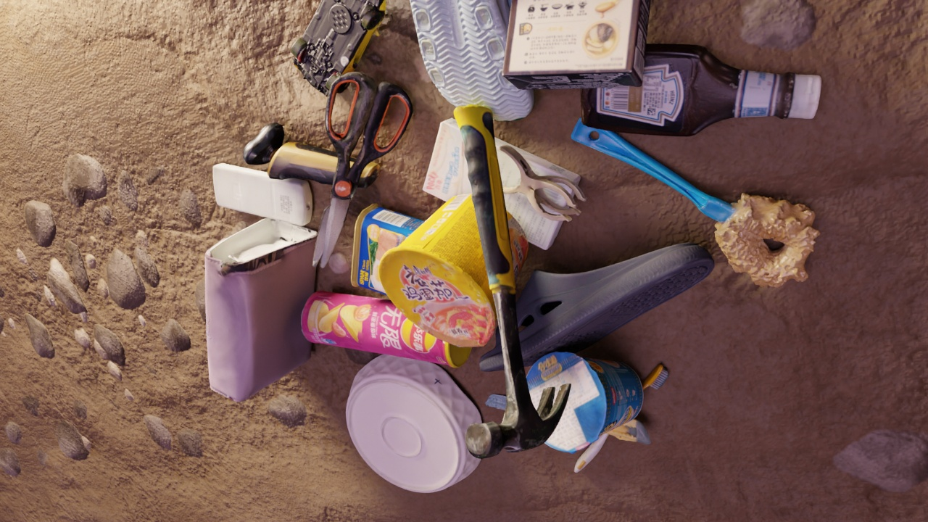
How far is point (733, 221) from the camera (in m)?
0.602
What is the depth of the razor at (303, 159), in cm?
78.9
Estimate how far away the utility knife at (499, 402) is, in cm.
78.4
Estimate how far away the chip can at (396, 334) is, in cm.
82.1
